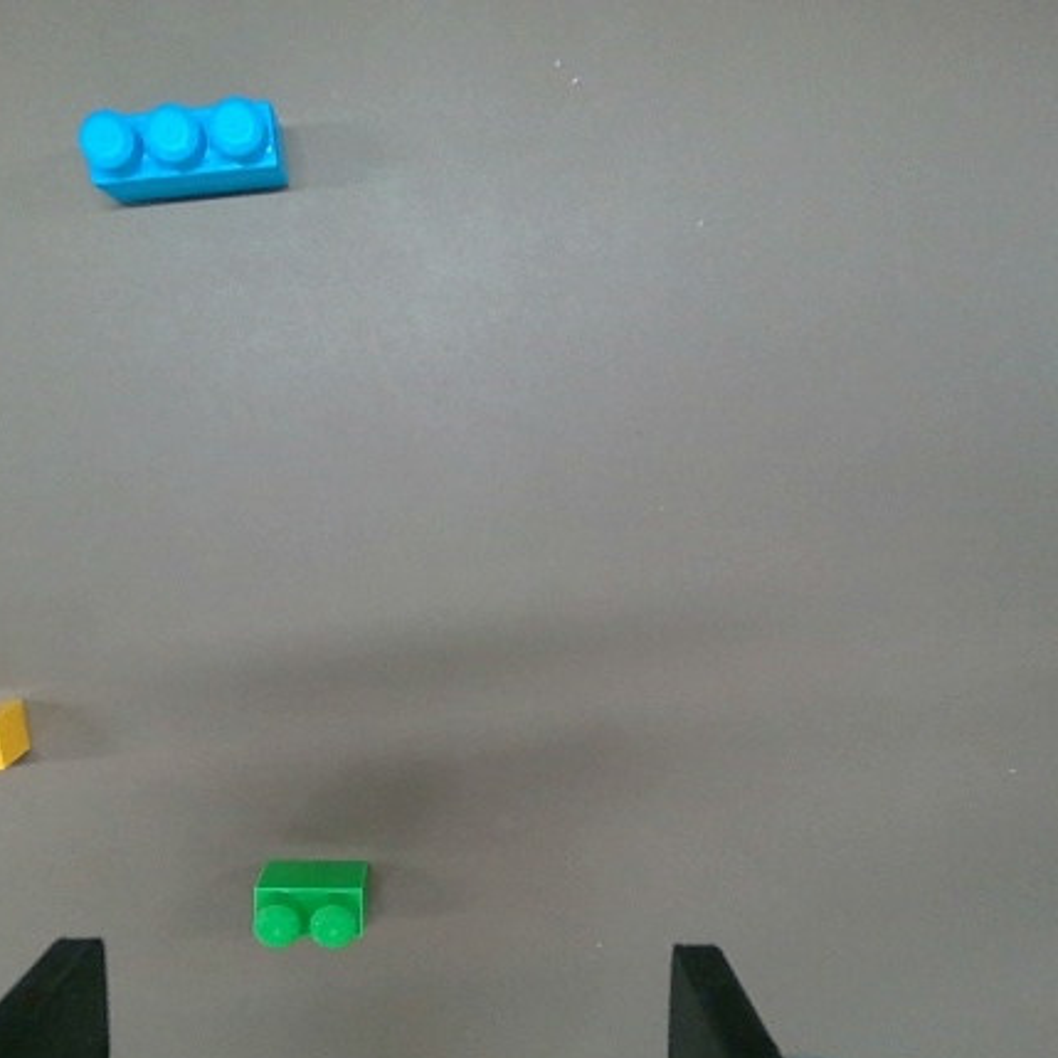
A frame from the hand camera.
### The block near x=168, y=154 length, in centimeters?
9.5

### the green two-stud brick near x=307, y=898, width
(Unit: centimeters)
6.3

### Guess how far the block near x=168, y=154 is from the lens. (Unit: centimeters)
46.5

